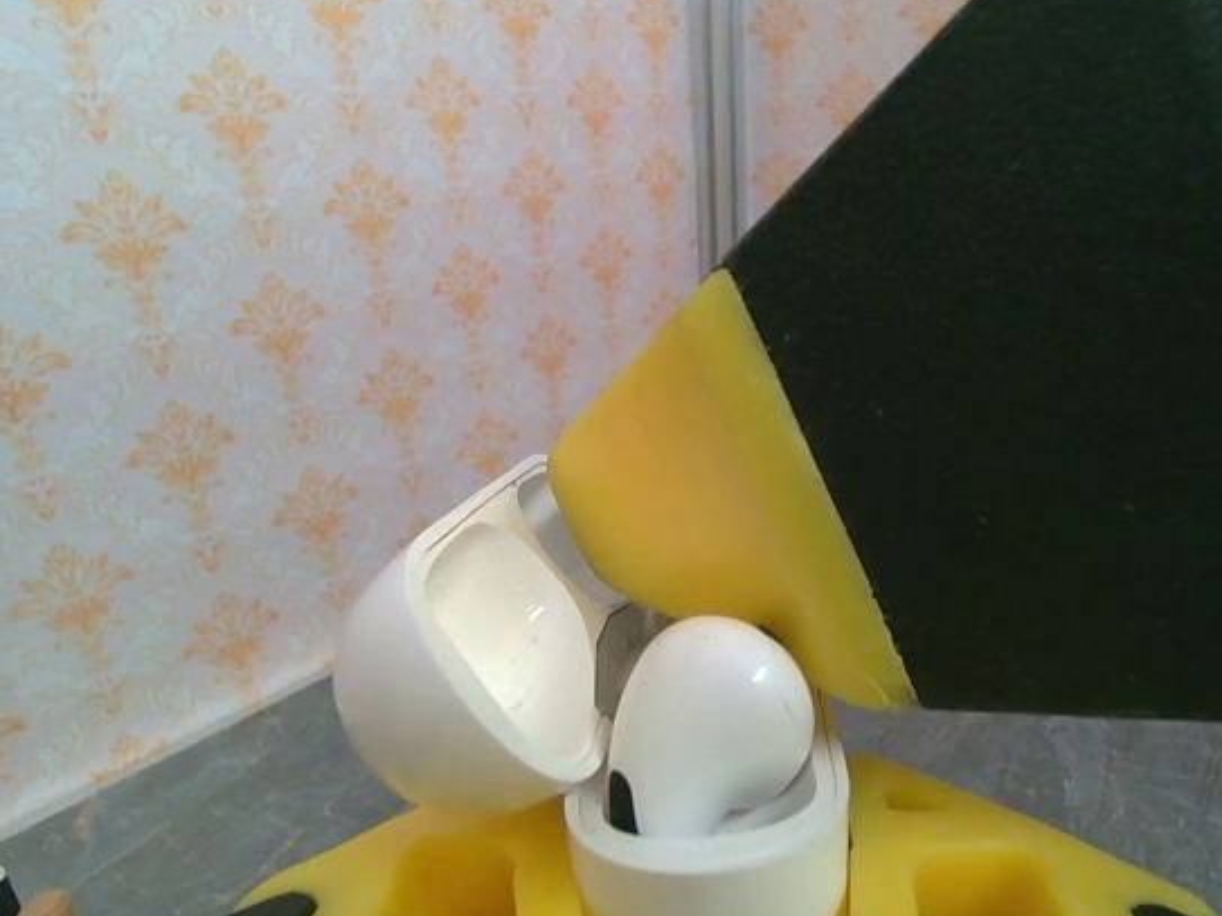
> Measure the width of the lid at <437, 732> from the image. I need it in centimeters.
2.0 cm
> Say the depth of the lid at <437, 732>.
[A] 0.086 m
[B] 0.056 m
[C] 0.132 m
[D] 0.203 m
B
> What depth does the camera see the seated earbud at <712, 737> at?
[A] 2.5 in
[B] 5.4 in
A
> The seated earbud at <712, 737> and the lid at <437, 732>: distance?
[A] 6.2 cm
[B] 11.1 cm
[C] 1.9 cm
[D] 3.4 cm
C
